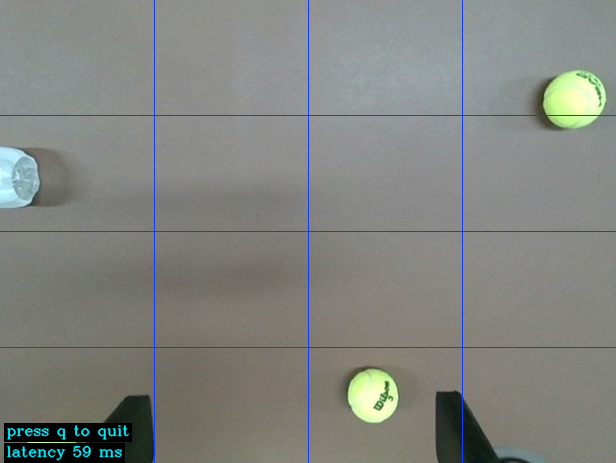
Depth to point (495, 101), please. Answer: 0.591 meters.
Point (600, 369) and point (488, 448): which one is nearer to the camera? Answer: Point (488, 448).
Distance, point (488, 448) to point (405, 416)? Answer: 0.624 meters.
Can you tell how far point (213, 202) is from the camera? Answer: 0.633 meters.
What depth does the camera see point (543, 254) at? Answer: 0.631 meters.
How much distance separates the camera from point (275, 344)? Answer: 0.674 meters.
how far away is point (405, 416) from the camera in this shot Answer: 0.692 meters.
